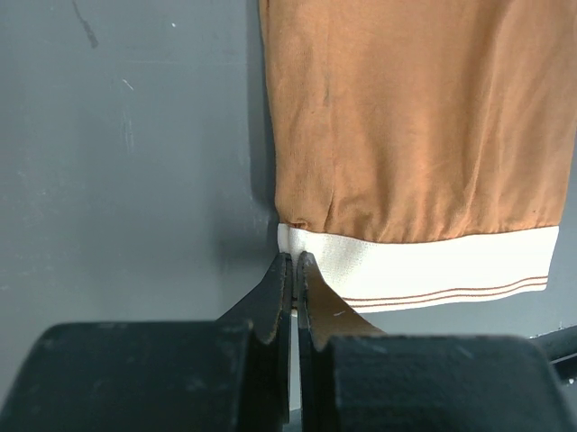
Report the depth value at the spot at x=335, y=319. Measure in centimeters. 8.0
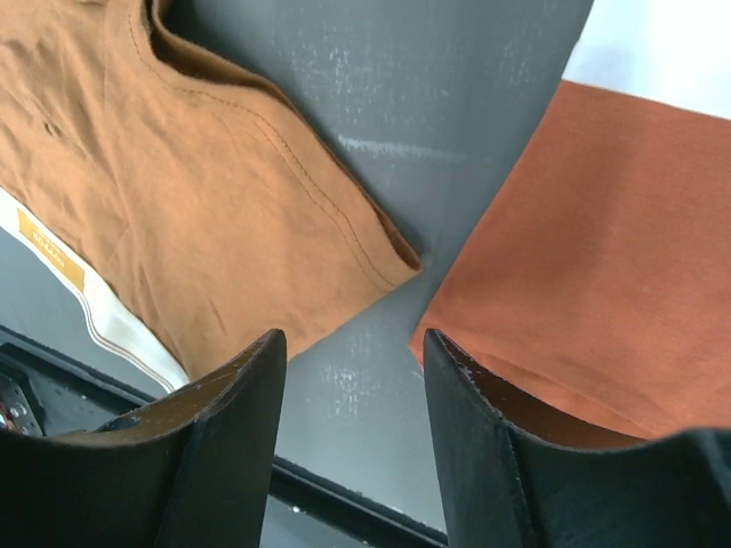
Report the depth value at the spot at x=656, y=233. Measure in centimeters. 11.6
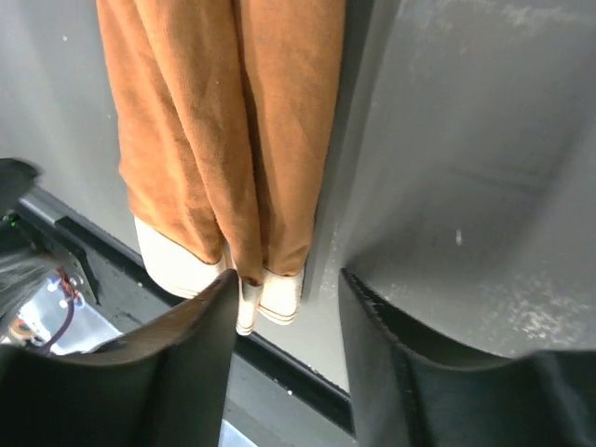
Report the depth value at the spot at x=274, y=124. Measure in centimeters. 10.6
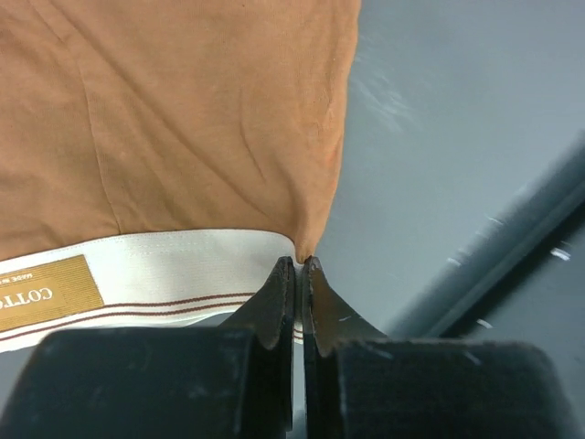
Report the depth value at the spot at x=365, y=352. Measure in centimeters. 3.3
